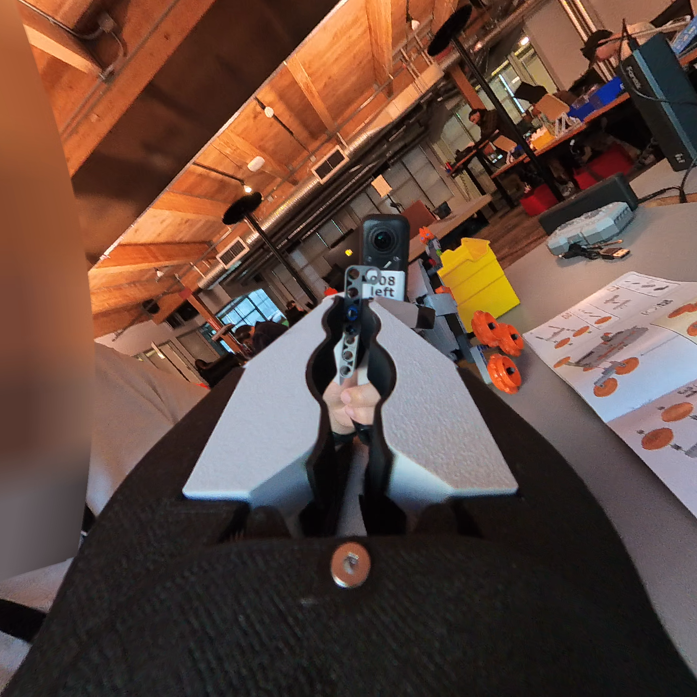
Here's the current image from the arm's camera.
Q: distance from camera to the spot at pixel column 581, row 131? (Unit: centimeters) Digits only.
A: 248.8
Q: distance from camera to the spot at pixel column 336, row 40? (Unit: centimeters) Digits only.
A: 430.4
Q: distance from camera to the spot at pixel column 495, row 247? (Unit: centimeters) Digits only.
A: 418.2
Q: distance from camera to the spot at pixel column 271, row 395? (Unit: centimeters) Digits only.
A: 8.7
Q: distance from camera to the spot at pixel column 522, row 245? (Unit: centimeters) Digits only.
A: 342.1
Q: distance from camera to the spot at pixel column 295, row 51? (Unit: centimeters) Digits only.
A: 234.1
